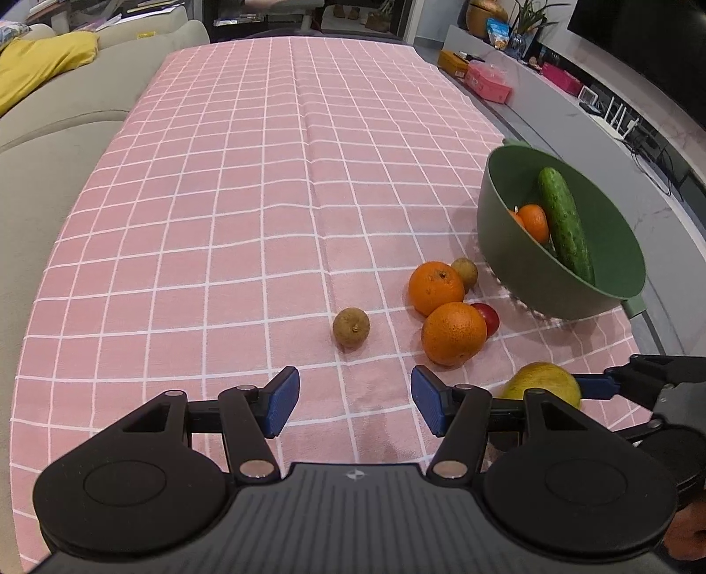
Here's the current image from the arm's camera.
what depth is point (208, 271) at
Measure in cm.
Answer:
25.1 centimetres
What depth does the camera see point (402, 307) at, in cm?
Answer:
25.9 centimetres
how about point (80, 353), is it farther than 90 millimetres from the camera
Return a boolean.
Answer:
true
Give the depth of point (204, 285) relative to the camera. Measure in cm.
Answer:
24.3 centimetres
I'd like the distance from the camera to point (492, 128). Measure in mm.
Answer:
489 millimetres
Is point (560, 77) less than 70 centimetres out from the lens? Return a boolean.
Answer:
false
